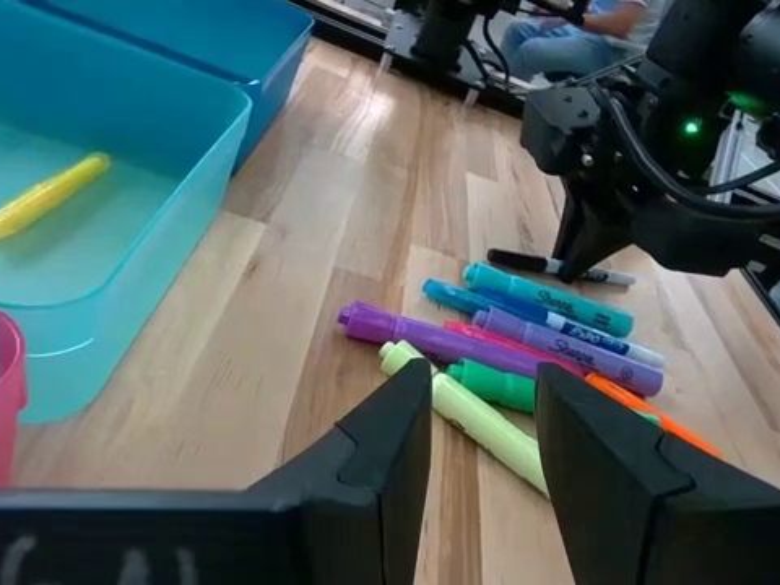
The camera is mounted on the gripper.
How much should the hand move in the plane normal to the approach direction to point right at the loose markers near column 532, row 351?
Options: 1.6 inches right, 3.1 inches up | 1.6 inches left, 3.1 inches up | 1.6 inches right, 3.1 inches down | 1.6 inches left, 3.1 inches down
1.6 inches right, 3.1 inches down
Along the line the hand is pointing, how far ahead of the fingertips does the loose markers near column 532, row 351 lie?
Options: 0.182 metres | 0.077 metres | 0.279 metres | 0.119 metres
0.182 metres
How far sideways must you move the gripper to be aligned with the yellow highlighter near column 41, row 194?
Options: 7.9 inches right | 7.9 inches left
7.9 inches left
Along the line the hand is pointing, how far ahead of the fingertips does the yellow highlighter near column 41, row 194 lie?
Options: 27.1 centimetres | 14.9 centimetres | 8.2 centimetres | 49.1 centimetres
14.9 centimetres
